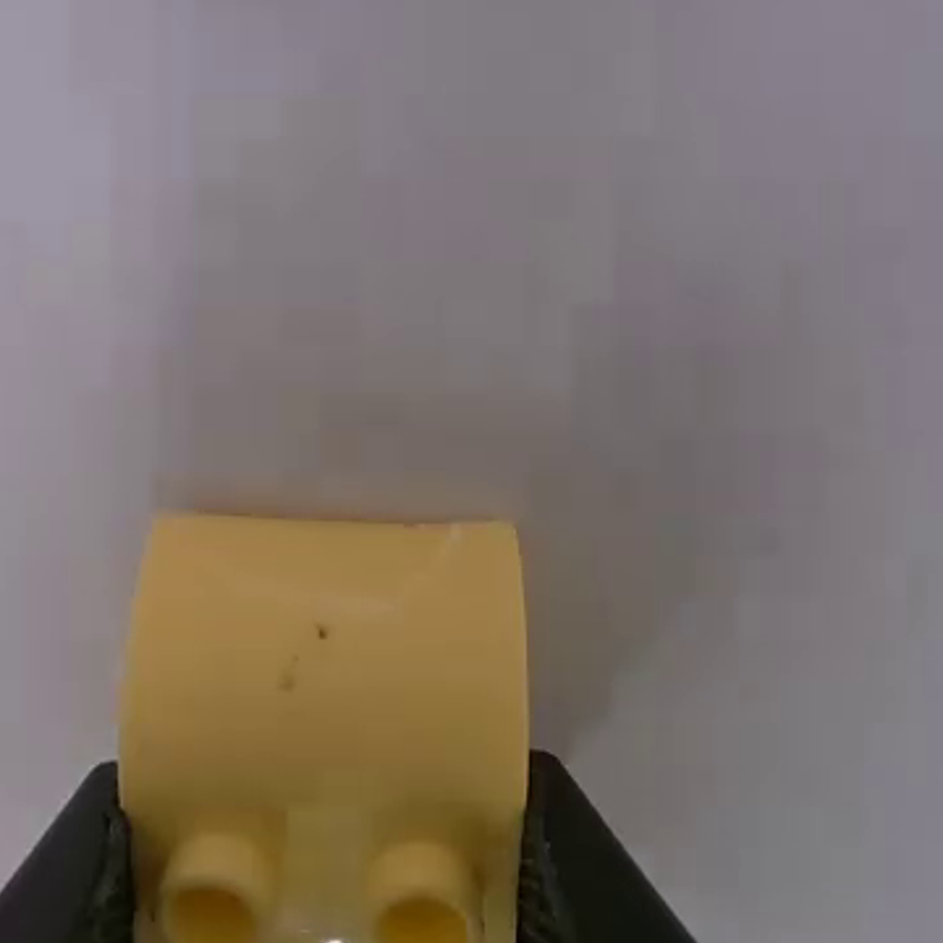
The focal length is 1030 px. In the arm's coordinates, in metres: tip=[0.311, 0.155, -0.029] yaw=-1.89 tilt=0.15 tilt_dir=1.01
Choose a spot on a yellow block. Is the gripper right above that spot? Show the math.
Yellow block: at (320, 650)
Where the gripper would land: (330, 818)
Error right in the image ≈ 0.000 m
Error up in the image ≈ 0.022 m
Image right, in the arm's axes = (cos(yaw), sin(yaw)) = (cos(-1.89), sin(-1.89)) = (-0.314, -0.949)
Image up, in the arm's axes = (-sin(yaw), cos(yaw)) = (0.949, -0.314)
Move = error right · image right + error up · image up = 0.000 · (-0.314, -0.949) + 0.022 · (0.949, -0.314) = (0.021, -0.007) m
Target = tip + move = (0.311, 0.155) + (0.021, -0.007) = (0.332, 0.148) m
Distance to move = √(0.021² + (-0.007)²) = 0.022 m
Lined up (within 0.02 m)? 0.022 ≥ 0.02, so no
